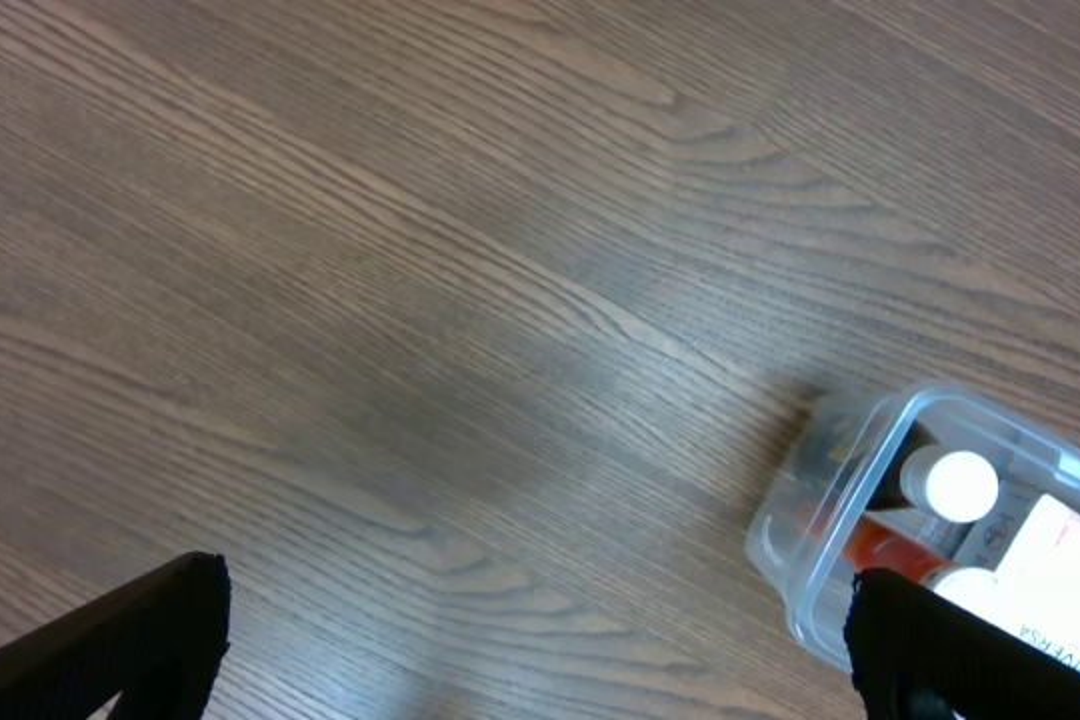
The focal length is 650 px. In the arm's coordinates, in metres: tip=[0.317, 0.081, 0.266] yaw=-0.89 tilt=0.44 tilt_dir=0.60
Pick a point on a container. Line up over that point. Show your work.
Container: at (949, 413)
Where the gripper would land: (514, 414)
Error right in the image ≈ 0.195 m
Error up in the image ≈ 0.011 m
Image right, in the arm's axes = (cos(yaw), sin(yaw)) = (cos(-0.89), sin(-0.89)) = (0.629, -0.777)
Image up, in the arm's axes = (-sin(yaw), cos(yaw)) = (0.777, 0.629)
Move = error right × image right + error up × image up = 0.195 × (0.629, -0.777) + 0.011 × (0.777, 0.629) = (0.131, -0.145) m
New position = tip + move = (0.317, 0.081) + (0.131, -0.145) = (0.448, -0.064) m
Length of the move = √(0.131² + (-0.145)²) = 0.195 m
Lined up to begin with (within 0.02 m)? 0.195 ≥ 0.02, so no
